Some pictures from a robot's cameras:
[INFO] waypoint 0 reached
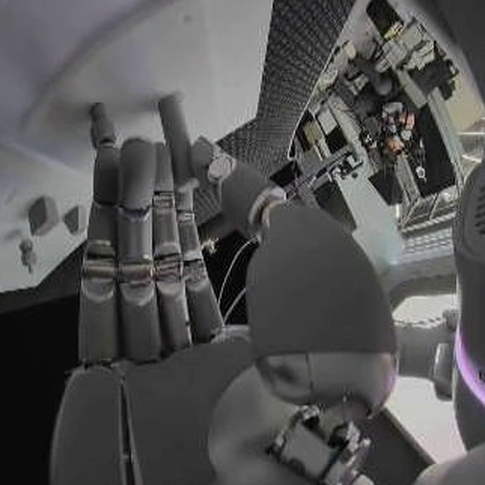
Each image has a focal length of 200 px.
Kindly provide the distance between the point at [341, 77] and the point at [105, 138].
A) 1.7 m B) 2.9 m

B

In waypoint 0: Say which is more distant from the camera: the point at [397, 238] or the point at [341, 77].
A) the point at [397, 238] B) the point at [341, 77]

A

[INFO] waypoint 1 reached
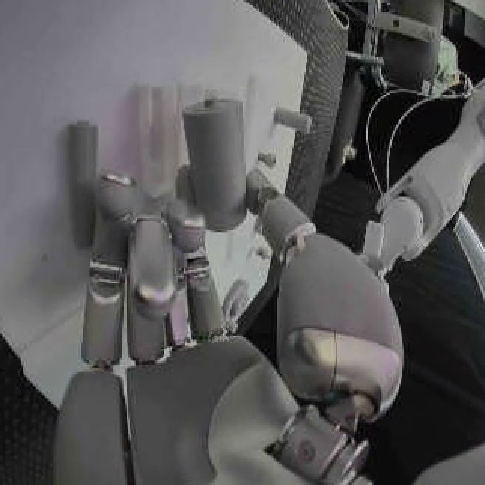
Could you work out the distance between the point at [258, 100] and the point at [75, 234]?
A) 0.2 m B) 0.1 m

A

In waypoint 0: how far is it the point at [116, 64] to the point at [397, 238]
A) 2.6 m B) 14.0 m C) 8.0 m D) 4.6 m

D

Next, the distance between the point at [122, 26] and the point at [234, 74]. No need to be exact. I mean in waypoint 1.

0.1 m

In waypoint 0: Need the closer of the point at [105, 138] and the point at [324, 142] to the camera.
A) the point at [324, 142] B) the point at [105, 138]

B

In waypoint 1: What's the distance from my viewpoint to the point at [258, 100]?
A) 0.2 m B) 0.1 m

A

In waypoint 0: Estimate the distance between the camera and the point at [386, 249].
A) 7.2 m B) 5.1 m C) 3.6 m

C

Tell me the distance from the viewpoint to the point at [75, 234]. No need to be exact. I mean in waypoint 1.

0.1 m

